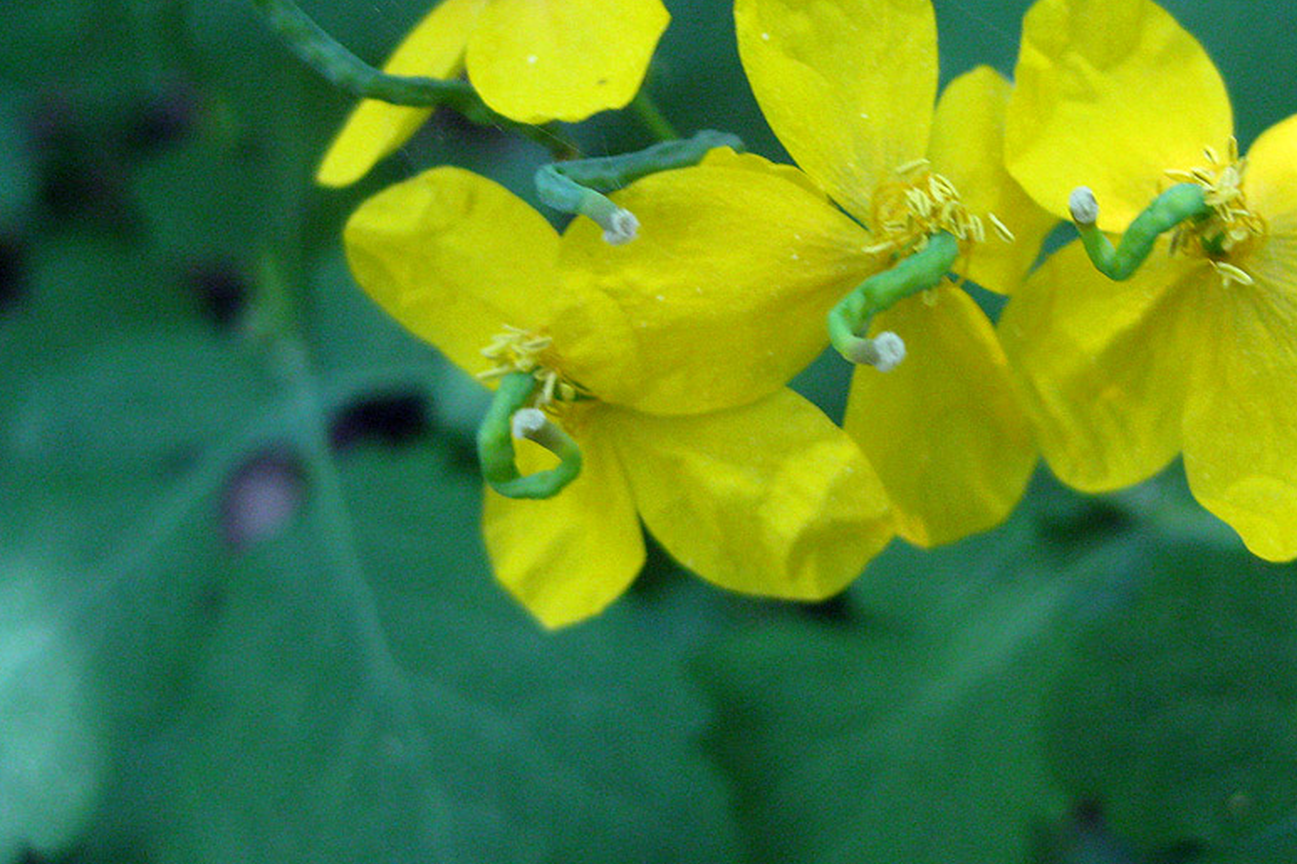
width across the yellow flower petal near (712, 286) = 0.9 cm
distance from the flower cluster near (906, 257) to the four-petaled yellow flower near (843, 222) = 0.3 cm
lens-to-four-petaled yellow flower near (843, 222) distance = 7.2 cm
